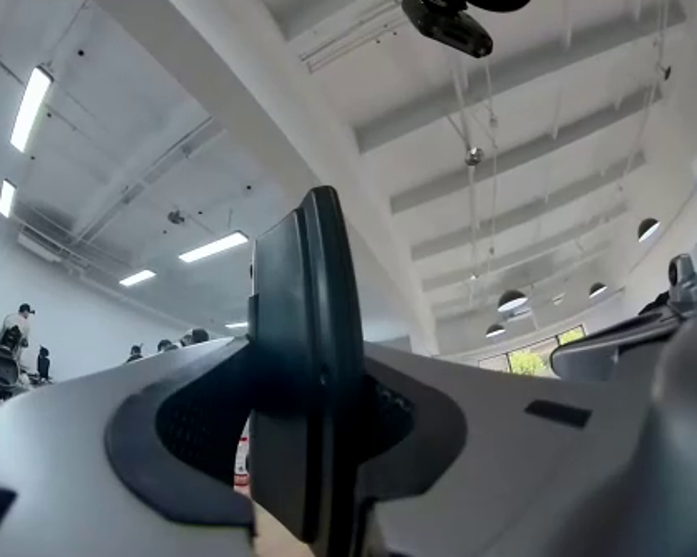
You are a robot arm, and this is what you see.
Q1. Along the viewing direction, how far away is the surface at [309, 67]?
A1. 1659 millimeters.

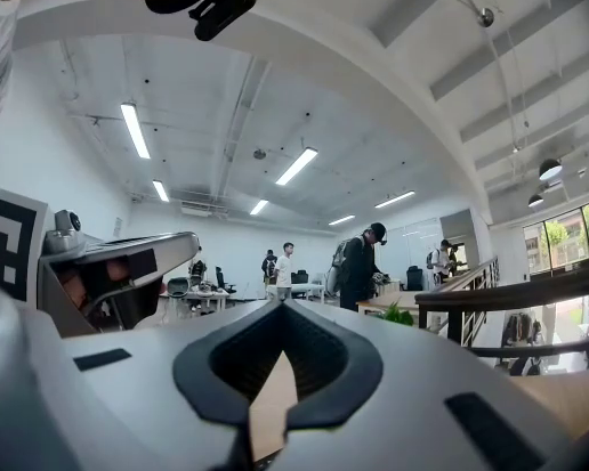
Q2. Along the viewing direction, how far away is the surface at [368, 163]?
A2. 3927 millimeters.

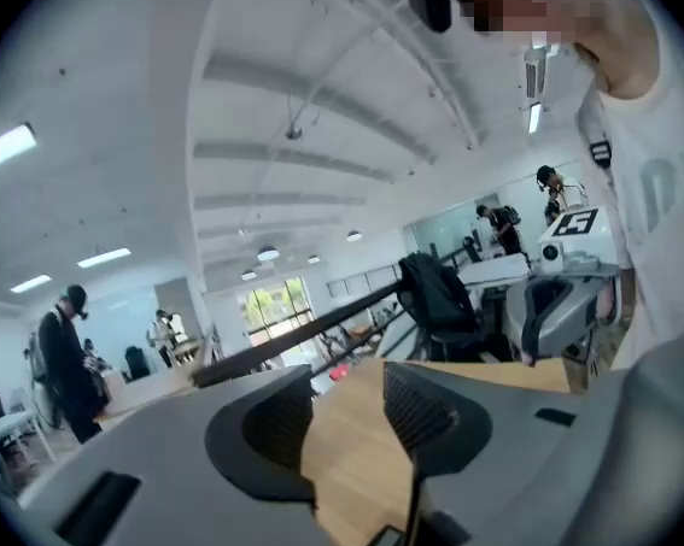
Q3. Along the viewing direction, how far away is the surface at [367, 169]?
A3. 4826 millimeters.

